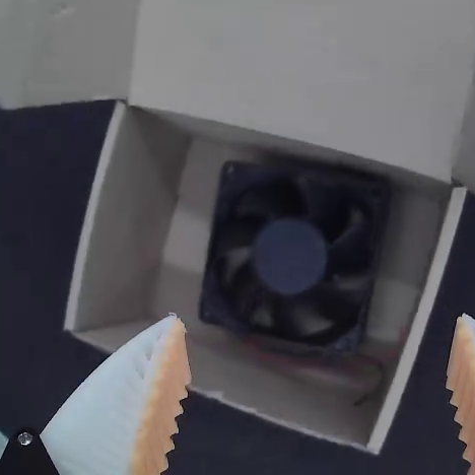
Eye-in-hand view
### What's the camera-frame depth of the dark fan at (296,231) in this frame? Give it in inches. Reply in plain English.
The estimated depth of the dark fan at (296,231) from the camera is 11.8 inches.

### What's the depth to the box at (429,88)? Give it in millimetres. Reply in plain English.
Seen from the camera, the box at (429,88) lies at a depth of 217 millimetres.

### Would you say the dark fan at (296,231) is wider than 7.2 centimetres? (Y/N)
Y.

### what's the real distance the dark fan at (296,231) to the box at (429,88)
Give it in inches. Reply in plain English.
The segment joining the dark fan at (296,231) and the box at (429,88) has a length of 4.5 inches.

